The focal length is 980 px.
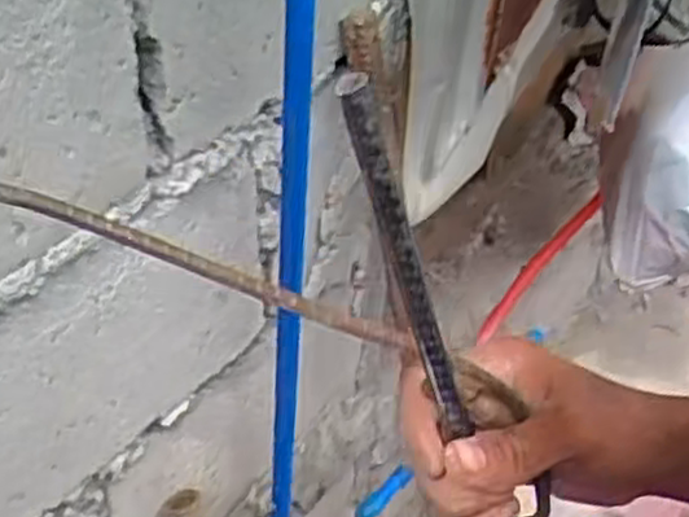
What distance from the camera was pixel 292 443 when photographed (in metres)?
1.02

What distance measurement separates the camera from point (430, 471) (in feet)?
1.25

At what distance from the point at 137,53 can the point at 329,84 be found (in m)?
0.22

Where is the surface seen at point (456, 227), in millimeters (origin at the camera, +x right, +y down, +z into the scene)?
(157, -43, 1365)

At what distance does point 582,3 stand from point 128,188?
47.7 cm

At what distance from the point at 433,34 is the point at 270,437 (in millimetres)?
424

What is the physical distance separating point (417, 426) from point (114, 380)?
42.1 centimetres

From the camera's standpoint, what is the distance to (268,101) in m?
0.76

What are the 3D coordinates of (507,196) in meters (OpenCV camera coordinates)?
(0.240, -0.092, 1.437)

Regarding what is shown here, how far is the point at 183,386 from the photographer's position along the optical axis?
0.83 meters

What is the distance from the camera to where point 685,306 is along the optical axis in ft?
6.48

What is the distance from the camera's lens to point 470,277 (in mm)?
1308

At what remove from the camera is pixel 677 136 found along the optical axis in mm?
1143

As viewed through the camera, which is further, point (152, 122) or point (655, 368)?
point (655, 368)

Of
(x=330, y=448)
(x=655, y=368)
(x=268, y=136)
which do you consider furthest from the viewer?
(x=655, y=368)

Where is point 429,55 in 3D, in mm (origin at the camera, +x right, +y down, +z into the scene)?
(76, -181, 869)

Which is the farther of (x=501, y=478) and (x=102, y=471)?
(x=102, y=471)

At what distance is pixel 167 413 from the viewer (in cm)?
82.0

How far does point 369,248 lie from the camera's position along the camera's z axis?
96.6 cm

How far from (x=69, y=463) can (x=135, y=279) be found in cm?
14.8

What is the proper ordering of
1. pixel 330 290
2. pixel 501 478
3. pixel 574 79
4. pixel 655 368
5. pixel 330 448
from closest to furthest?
1. pixel 501 478
2. pixel 330 290
3. pixel 330 448
4. pixel 574 79
5. pixel 655 368

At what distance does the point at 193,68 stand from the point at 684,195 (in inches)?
28.73
